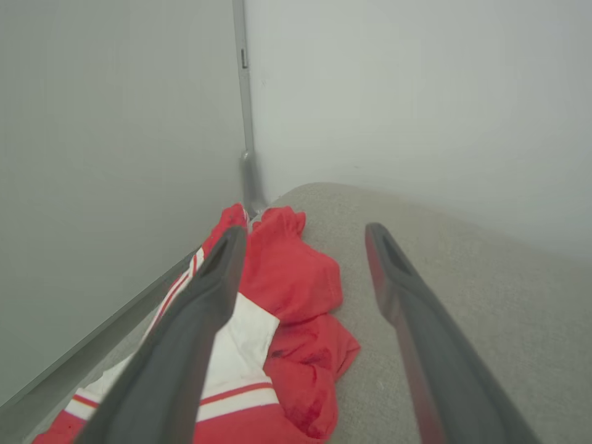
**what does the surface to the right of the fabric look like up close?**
it's a plain grey surface with a fine speckled texture.

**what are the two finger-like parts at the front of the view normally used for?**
gripping and picking things up

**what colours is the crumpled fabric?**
red and white

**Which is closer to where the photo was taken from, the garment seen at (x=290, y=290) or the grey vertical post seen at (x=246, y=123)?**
Going with the garment.

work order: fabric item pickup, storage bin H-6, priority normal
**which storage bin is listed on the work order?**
H-6

